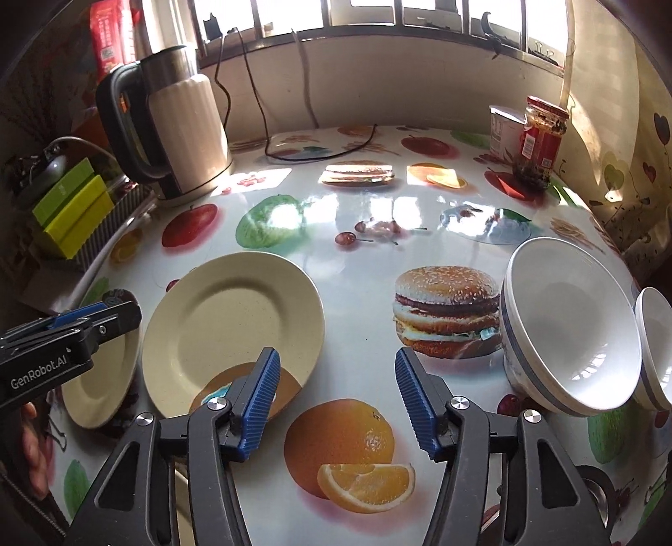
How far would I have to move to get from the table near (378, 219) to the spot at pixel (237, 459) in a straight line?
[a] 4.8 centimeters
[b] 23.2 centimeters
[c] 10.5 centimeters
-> [b] 23.2 centimeters
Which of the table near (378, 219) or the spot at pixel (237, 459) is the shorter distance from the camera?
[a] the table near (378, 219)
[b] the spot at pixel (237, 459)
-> [b] the spot at pixel (237, 459)
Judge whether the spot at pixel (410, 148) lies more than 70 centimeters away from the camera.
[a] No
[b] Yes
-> [a] No
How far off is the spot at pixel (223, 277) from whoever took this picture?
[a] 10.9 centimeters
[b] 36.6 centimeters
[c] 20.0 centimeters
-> [c] 20.0 centimeters
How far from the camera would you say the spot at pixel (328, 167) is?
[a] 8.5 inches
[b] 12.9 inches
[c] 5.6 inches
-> [b] 12.9 inches
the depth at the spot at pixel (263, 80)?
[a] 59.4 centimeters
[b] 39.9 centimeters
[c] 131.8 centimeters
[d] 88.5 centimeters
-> [b] 39.9 centimeters
